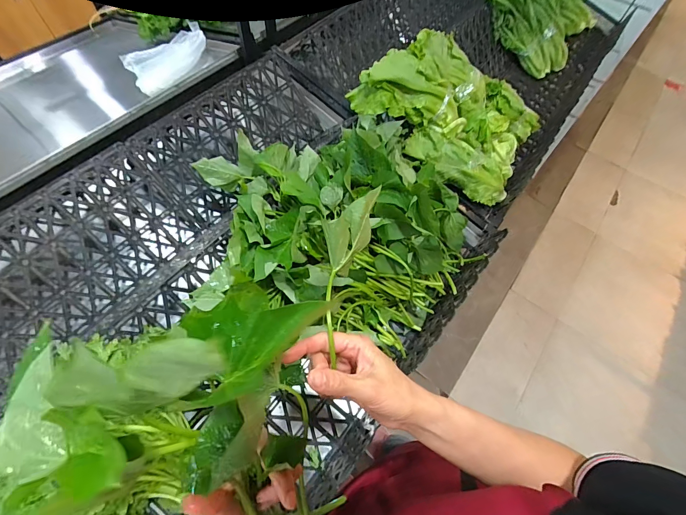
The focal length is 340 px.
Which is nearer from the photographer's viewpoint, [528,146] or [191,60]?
[191,60]

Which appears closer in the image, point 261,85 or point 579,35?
point 261,85

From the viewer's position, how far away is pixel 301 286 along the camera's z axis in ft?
1.627

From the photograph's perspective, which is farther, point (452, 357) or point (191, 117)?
point (452, 357)

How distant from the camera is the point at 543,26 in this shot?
3.564ft

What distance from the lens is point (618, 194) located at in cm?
204.3

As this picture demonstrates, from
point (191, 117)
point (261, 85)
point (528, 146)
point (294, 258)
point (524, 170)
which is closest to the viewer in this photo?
point (294, 258)

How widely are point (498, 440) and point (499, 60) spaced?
1.158 meters

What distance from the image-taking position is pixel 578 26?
4.257 feet

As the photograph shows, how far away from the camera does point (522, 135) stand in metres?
0.905

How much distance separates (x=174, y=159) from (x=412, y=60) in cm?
54.4

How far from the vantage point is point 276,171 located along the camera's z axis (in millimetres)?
559

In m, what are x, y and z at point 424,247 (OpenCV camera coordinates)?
(0.140, -0.017, 0.581)

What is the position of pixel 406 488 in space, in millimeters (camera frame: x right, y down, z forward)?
(85, 312, 458)

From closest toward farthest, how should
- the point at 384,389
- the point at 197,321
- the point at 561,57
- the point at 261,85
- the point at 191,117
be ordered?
the point at 197,321 < the point at 384,389 < the point at 191,117 < the point at 261,85 < the point at 561,57

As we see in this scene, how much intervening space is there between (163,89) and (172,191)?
31.0 cm

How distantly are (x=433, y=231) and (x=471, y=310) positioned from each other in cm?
117.2

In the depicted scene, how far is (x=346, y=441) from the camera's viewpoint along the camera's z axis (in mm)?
554

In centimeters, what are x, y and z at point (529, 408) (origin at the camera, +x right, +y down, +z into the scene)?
(81.3, 65.8, 147.9)

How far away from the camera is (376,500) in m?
0.467

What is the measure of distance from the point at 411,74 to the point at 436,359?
1.115 meters

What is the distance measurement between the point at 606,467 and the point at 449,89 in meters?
0.738

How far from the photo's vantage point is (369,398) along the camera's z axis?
0.277 m
